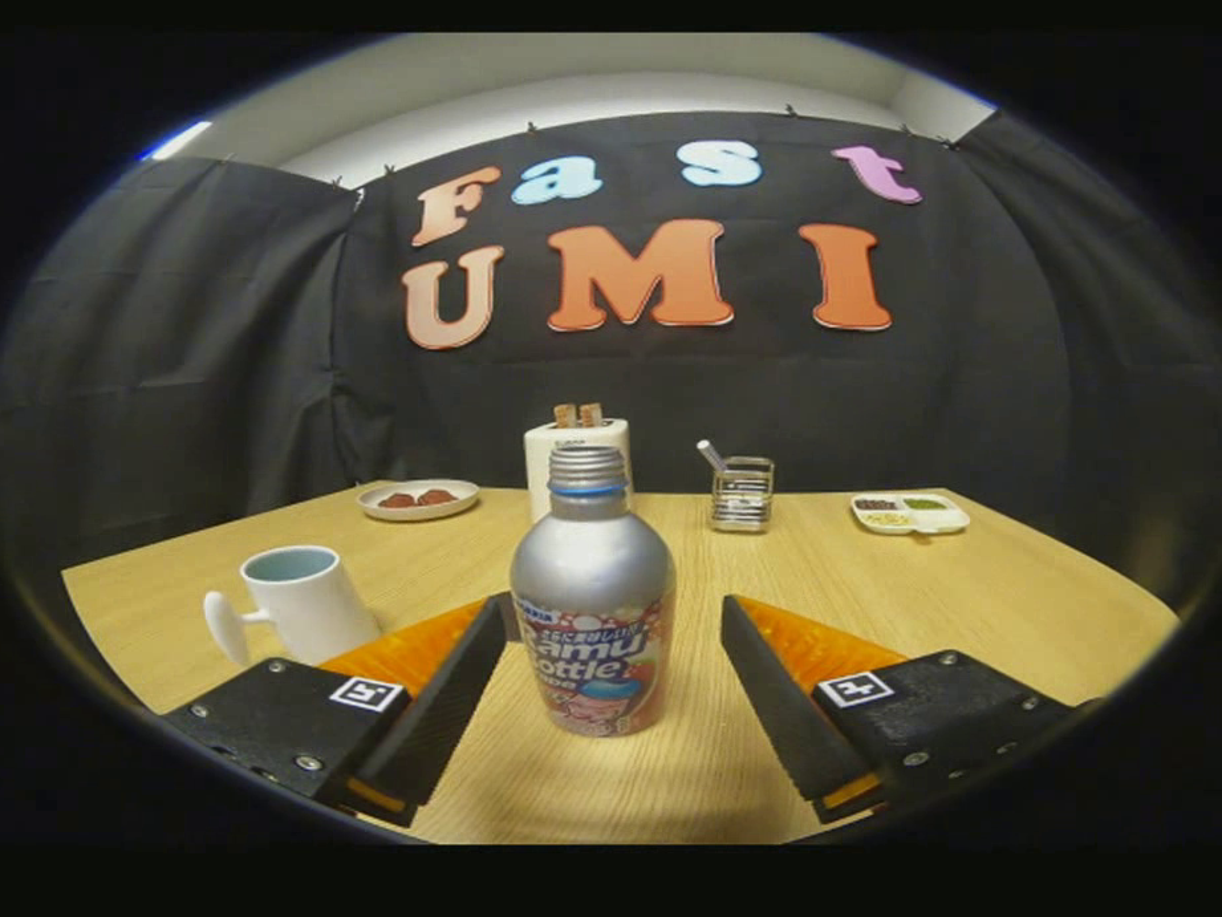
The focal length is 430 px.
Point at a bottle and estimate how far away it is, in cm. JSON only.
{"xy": [591, 563], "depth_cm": 16.2}
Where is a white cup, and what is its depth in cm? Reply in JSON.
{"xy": [301, 589], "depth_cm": 20.7}
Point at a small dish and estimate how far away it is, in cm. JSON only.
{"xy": [396, 514], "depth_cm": 63.6}
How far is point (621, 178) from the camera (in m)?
0.816
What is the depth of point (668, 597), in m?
0.176
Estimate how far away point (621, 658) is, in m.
0.167
